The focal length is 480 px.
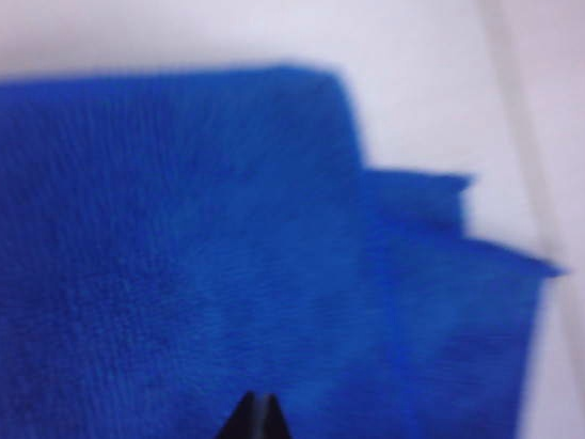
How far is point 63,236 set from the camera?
0.121 metres

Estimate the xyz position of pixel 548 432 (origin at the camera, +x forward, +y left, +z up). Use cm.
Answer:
(17.3, -9.1, -7.6)

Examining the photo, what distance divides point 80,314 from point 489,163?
0.135 m

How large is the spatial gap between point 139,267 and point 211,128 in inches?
1.62

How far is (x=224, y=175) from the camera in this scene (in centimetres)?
13.3

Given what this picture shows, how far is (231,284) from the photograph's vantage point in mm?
133

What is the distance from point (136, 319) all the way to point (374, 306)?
0.068m

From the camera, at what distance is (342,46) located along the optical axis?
15.5 centimetres

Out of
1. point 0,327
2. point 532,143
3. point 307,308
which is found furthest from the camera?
point 532,143

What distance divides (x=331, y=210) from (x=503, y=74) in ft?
0.269

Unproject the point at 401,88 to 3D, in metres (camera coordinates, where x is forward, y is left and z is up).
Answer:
(0.160, -0.036, 0.044)

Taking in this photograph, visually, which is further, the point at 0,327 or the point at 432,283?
the point at 432,283

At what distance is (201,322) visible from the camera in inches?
5.14

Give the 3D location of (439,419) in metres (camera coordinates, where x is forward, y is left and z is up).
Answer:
(0.159, -0.048, -0.065)

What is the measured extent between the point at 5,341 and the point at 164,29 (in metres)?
0.094

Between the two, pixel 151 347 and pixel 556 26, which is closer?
pixel 151 347

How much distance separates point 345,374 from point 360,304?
0.067 feet

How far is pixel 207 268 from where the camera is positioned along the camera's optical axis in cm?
13.1

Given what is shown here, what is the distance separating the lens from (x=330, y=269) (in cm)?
14.3

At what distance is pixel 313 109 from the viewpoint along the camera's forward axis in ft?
0.483

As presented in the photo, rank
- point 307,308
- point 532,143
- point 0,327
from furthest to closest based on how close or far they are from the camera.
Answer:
point 532,143 > point 307,308 > point 0,327

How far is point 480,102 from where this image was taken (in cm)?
16.5

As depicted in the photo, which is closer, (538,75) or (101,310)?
(101,310)
